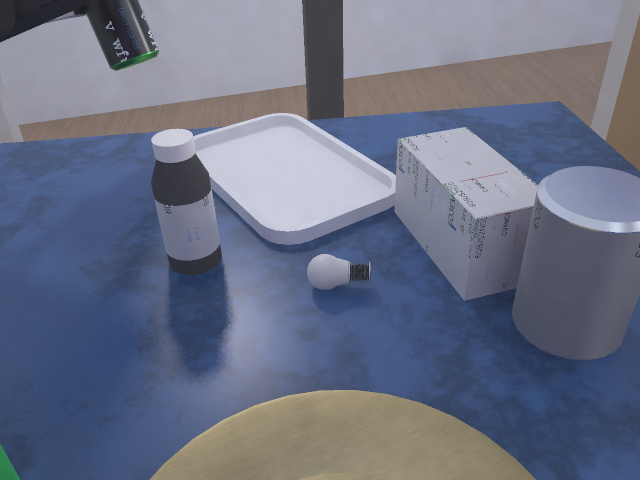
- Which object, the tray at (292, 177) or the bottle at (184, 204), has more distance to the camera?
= tray
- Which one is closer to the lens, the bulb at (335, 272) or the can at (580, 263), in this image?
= can
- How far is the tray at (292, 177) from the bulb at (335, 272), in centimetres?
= 18.3
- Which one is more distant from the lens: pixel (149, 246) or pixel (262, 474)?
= pixel (149, 246)
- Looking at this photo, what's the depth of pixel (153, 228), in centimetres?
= 54.1
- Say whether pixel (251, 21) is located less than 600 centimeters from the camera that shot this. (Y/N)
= Y
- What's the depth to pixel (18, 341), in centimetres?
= 42.7
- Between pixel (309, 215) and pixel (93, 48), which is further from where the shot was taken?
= pixel (93, 48)
